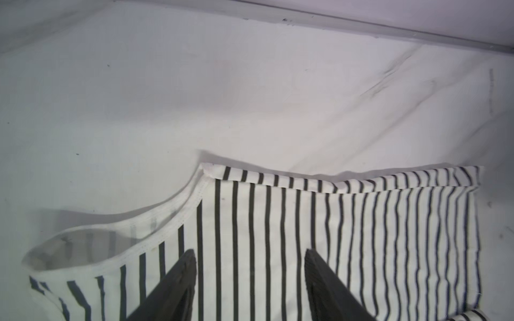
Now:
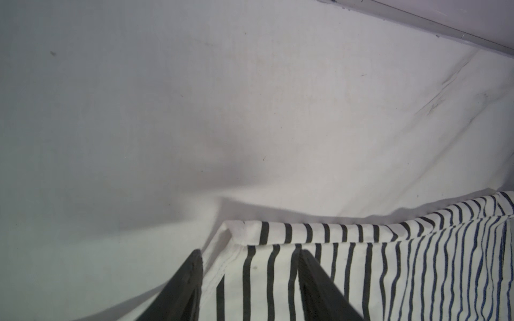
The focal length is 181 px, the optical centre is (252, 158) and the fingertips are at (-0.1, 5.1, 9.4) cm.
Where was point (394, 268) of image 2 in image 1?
[337, 214]
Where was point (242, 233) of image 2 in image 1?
[210, 169]
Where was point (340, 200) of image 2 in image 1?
[291, 160]
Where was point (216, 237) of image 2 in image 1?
[196, 174]
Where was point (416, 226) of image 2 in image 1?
[356, 183]
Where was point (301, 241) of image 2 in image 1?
[254, 181]
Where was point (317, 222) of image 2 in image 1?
[271, 173]
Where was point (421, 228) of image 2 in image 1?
[362, 185]
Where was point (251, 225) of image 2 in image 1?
[218, 166]
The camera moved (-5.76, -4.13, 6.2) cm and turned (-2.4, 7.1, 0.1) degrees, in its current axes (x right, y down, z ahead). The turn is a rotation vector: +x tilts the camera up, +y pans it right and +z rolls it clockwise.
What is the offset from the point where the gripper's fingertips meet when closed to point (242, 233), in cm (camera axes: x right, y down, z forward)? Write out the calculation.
Same point in image 1: (210, 169)
Lens distortion: small
Without the rotation = (210, 169) rotated by (2.4, -7.1, -0.1) degrees = (186, 162)
Shift in y = 162 - 233 = -71 px
Pixels from centre = 162 - 158 = 4 px
Depth = (focal length * move down - pixels from centre * move ahead) / shift = (181 * (-4.13) - 4 * 6.2) / (-71) = (-747.53 - 24.8) / (-71) = -772.33 / (-71) = 10.9 cm
Right of the camera ~ -0.6 cm
Down from the camera ~ 4.3 cm
From the fingertips = (right, down, depth) - fingertips = (-0.6, 4.3, 10.9) - (-0.1, 5.1, 9.4) = (-0.5, -0.8, 1.5) cm
Between the fingers? no
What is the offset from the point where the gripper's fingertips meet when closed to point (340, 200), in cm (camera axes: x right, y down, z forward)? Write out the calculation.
Same point in image 1: (291, 160)
Lens distortion: small
Without the rotation = (291, 160) rotated by (2.4, -7.1, -0.1) degrees = (268, 152)
Shift in x = 268 - 340 = -72 px
Pixels from centre = 268 - 252 = 16 px
Depth = (focal length * move right - pixels from centre * move ahead) / shift = (181 * (-5.76) - 16 * 6.2) / (-72) = (-1042.56 - 99.2) / (-72) = -1141.76 / (-72) = 15.9 cm
Right of the camera ~ 7.7 cm
Down from the camera ~ 3.5 cm
From the fingertips = (right, down, depth) - fingertips = (7.7, 3.5, 15.9) - (-0.1, 5.1, 9.4) = (7.8, -1.6, 6.5) cm
Between the fingers? no
